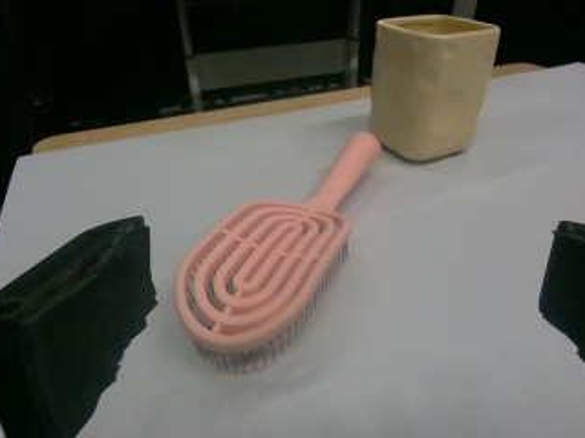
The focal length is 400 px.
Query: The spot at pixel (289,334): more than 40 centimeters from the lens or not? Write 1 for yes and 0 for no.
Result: 0
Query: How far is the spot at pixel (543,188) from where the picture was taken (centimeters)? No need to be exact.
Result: Approximately 32 centimeters.
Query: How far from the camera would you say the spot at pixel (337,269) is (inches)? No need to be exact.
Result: I'd say 10 inches.
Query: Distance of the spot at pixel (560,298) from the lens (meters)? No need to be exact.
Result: Approximately 0.08 meters.
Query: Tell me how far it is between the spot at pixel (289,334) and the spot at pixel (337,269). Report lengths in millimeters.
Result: Somewhere around 57 millimeters.
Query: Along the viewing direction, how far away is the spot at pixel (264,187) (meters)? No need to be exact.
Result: It's about 0.33 meters away.
